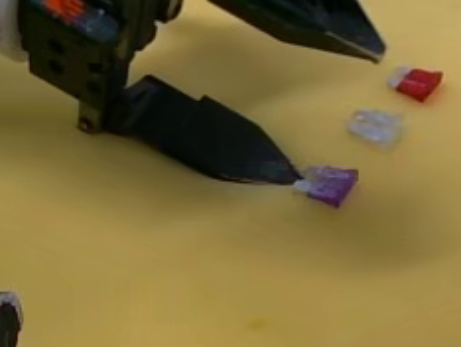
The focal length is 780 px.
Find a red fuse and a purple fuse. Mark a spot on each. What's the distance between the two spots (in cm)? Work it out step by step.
Red fuse: at (416, 83), depth ≈ 31.4 cm
Purple fuse: at (328, 184), depth ≈ 27.1 cm
Offset in the image plane ≈ 6.1 cm
Depth offset = 31.4 - 27.1 = 4.3 cm
Total distance = √(offset in the image plane² + depth offset²) = √(6.1² + 4.3²) = 7.5 cm
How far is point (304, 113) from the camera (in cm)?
30.0
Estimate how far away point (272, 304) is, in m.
0.232
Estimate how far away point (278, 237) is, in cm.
25.2
